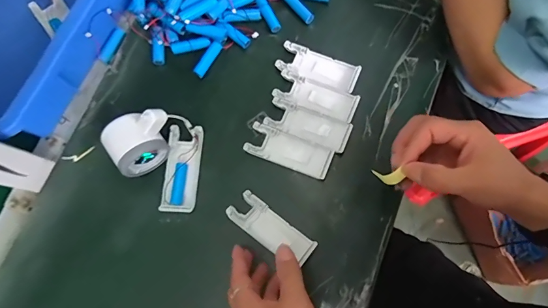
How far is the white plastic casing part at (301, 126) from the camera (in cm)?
45.8
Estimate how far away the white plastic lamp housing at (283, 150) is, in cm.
45.0
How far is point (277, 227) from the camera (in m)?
0.419
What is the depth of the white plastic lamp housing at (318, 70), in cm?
47.9
